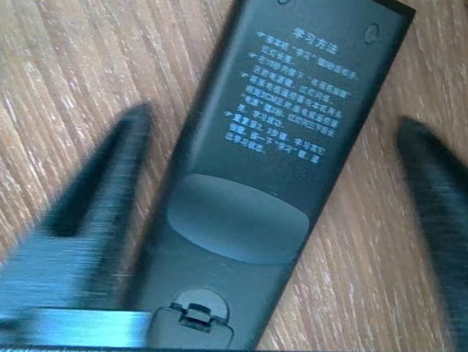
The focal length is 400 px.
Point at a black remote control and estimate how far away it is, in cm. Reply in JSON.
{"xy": [315, 29], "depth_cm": 11.1}
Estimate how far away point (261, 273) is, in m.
0.12
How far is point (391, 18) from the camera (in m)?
0.11
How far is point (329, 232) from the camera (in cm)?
14.4
